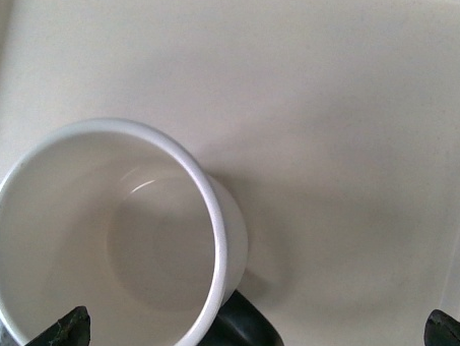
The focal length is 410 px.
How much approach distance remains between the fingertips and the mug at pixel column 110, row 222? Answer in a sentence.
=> The remaining forward travel before the fingers are even with the mug at pixel column 110, row 222 is 129 millimeters.
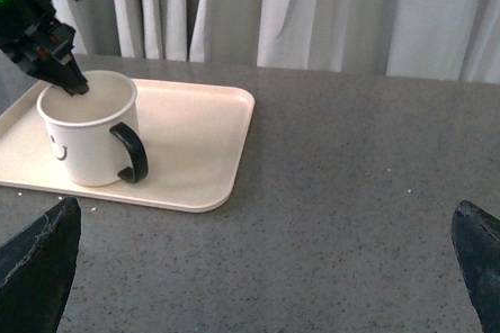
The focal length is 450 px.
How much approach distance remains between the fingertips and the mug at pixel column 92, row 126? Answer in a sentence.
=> The remaining forward travel before the fingers are even with the mug at pixel column 92, row 126 is 277 millimeters.
